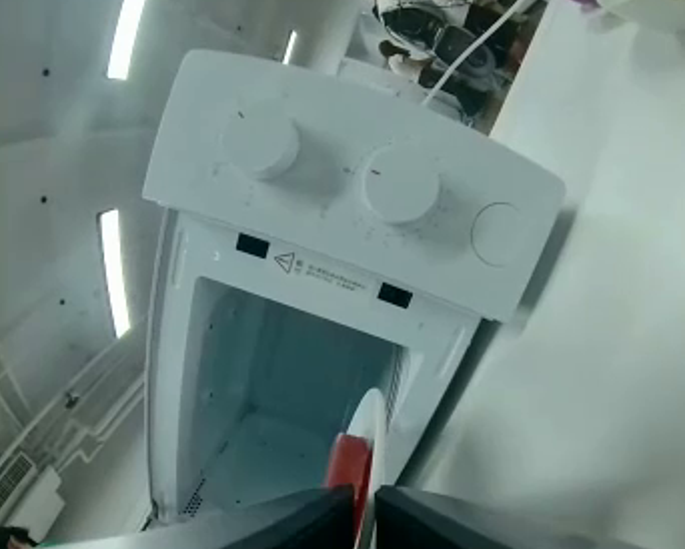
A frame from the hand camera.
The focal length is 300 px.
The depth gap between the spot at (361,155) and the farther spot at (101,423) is 228.7 cm.
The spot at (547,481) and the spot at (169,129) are 27.6 cm apart.
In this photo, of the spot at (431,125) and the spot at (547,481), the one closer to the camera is the spot at (547,481).
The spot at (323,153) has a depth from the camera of 15.9 cm.
